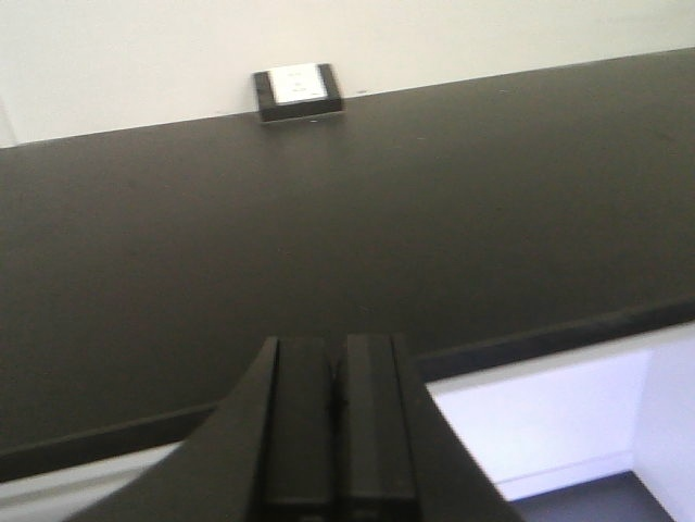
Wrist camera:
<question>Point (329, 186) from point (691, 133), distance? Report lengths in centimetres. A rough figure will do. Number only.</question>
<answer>47</answer>
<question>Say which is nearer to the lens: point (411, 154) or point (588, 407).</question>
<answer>point (411, 154)</answer>
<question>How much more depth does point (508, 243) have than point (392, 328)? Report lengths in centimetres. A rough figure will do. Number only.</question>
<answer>9</answer>
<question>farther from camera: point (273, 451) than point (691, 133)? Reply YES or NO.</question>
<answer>NO</answer>
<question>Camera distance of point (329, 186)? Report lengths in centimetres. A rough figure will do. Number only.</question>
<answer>65</answer>
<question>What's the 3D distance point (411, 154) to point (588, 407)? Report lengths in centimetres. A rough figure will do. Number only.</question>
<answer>64</answer>
